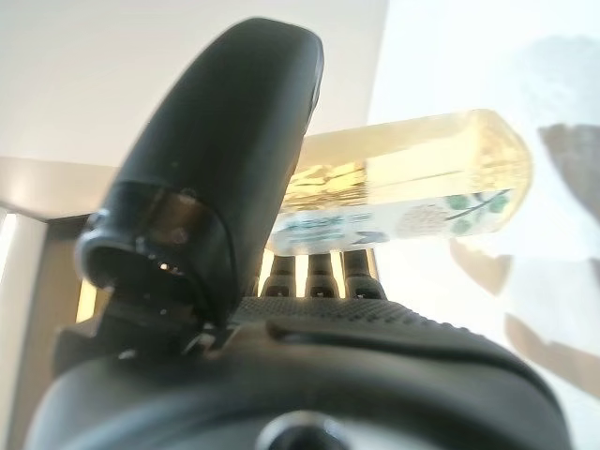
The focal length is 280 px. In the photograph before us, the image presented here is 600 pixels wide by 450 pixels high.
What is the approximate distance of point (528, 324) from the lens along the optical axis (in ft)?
0.421

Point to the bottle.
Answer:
(422,177)

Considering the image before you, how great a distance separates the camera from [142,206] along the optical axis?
5.0 centimetres

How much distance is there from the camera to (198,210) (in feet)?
0.167

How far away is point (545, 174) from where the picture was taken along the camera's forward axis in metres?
0.112
